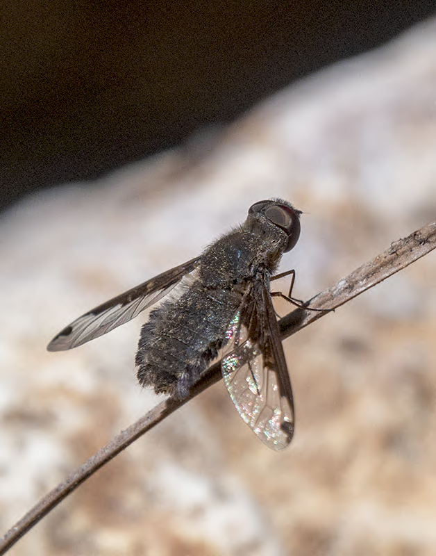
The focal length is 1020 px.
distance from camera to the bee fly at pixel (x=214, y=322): 5.1 cm
